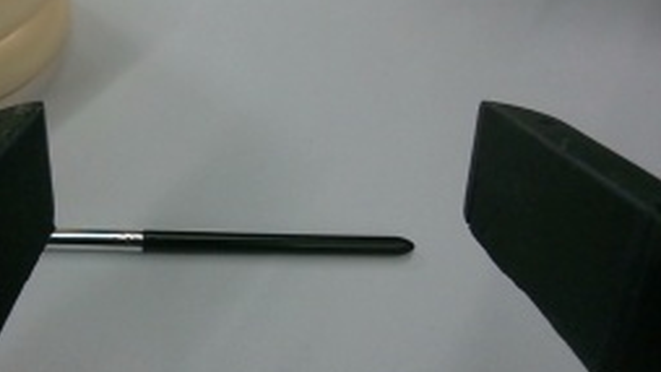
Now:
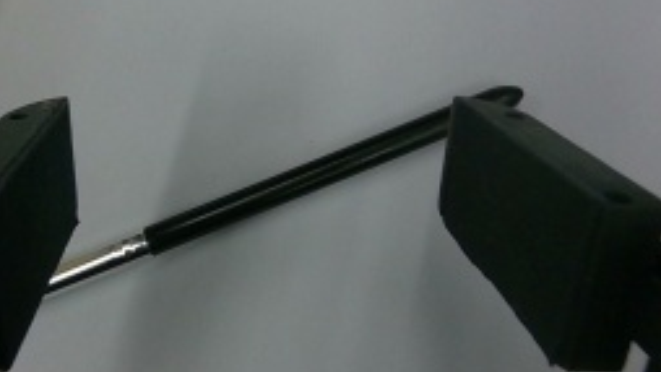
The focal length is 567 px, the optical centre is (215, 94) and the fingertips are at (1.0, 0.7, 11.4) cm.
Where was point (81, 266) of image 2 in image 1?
[86, 234]
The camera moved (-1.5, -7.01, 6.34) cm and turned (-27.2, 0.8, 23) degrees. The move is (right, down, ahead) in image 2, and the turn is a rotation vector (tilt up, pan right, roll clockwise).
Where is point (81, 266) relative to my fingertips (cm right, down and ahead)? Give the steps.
Same point in image 1: (86, 234)
Lens distortion: small
With the camera's turn undone = (86, 234) rotated by (27.2, -0.8, -23) degrees = (91, 8)
Shift in y = 8 - 266 = -258 px
Pixels from centre = 8 - 94 = -86 px
Depth = (focal length × move down - pixels from centre × move ahead) / shift = (567 × (-7.01) - (-86) × 6.34) / (-258) = (-3974.67 - (-545.24)) / (-258) = -3429.43 / (-258) = 13.3 cm
Right of the camera = (x - centre x) × depth / focal length = (81 - 215) × 13.3 / 567 = -3.1 cm
Down from the camera = (y - centre y) × depth / focal length = (266 - 94) × 13.3 / 567 = 4.0 cm
From the fingertips = (right, down, depth) - fingertips = (-3.1, 4.0, 13.3) - (1.0, 0.7, 11.4) = (-4.1, 3.3, 1.9) cm
Between the fingers? no
